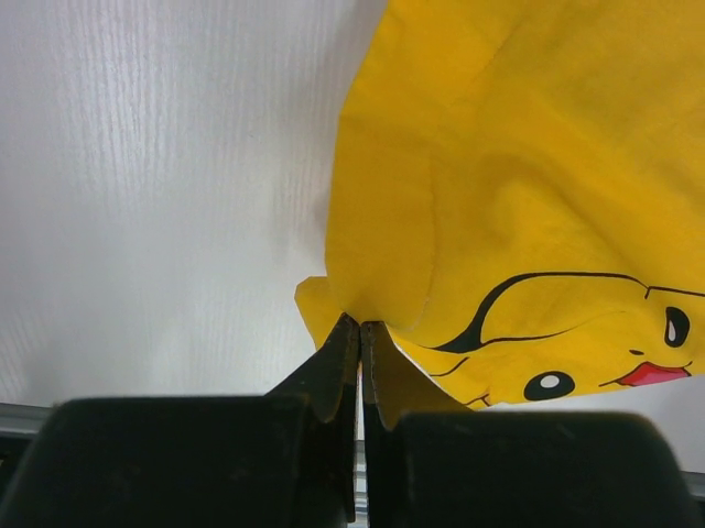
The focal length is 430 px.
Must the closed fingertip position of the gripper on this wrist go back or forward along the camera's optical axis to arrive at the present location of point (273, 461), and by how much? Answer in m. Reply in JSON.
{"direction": "back", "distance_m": 0.117}

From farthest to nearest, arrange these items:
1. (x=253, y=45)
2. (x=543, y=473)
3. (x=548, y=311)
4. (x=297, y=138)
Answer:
1. (x=548, y=311)
2. (x=297, y=138)
3. (x=253, y=45)
4. (x=543, y=473)

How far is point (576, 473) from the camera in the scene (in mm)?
30

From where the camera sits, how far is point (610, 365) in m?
0.259

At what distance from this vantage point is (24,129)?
0.616ft

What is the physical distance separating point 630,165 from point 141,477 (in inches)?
9.13

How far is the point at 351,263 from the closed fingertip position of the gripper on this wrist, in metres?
0.055

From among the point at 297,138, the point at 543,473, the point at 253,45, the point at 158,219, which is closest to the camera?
the point at 543,473

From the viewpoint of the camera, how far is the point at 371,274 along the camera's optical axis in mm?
205

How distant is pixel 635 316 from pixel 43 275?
0.330 metres

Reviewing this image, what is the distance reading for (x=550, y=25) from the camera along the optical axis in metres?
0.167

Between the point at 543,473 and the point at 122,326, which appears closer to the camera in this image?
the point at 543,473

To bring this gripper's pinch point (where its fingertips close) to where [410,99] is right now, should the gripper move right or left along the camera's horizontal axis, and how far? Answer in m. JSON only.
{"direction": "right", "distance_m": 0.021}

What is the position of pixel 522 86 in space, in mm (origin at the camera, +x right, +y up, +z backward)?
(70, 76, -181)

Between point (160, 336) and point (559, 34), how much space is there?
25.7cm

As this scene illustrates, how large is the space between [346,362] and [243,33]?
0.140 m

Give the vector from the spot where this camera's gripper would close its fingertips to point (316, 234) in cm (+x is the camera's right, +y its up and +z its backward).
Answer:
(-2.2, 3.4, -7.1)

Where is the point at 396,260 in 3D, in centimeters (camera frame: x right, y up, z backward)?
(1.9, 0.2, -21.4)

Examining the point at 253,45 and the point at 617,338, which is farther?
the point at 617,338

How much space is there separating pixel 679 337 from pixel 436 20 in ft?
0.734

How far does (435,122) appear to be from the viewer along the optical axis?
0.626ft

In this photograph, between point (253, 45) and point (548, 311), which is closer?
point (253, 45)

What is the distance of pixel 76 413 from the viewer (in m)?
0.034

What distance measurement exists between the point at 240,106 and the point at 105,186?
7.9 cm

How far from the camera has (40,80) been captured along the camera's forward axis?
0.580 ft

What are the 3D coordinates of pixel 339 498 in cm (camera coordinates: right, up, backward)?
(-0.3, -3.8, -6.9)

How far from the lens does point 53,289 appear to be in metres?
0.238
